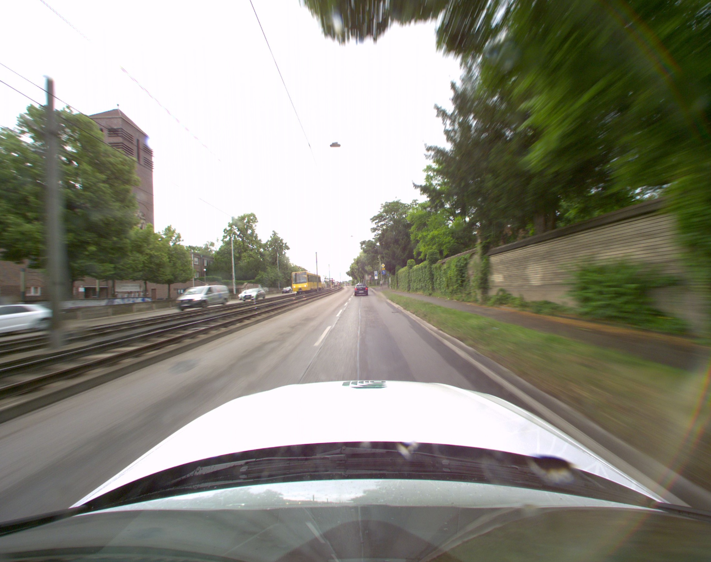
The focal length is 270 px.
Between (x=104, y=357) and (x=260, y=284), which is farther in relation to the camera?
(x=260, y=284)

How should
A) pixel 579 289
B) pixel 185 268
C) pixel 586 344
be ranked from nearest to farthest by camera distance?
1. pixel 586 344
2. pixel 579 289
3. pixel 185 268

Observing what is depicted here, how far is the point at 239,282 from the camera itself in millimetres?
57443

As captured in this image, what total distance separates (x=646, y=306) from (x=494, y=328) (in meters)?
3.04

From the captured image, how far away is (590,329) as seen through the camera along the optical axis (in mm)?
6233

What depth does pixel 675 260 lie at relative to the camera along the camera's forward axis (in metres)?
5.27

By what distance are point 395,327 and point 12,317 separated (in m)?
17.2

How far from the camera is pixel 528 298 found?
9903mm

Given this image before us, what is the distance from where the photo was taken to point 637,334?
549 cm

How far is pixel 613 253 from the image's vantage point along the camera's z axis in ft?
21.9

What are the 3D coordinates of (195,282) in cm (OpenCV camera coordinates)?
(-3082, 61, 4988)

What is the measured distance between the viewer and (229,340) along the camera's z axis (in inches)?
302

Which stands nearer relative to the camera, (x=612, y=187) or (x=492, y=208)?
(x=612, y=187)

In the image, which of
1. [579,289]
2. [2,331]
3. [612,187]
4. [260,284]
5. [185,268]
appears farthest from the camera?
[260,284]

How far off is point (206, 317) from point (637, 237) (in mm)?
15851

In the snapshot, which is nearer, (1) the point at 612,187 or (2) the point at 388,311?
(1) the point at 612,187

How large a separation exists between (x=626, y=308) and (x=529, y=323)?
204 cm

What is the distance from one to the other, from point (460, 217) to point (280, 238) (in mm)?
69954

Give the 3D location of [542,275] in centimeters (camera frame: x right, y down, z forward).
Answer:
(632, -14, 924)

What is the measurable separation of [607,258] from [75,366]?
12.7 metres

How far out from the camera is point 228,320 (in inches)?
503

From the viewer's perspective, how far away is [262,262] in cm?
6144

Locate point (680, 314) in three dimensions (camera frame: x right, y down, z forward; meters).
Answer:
(6.14, 0.67, 5.10)
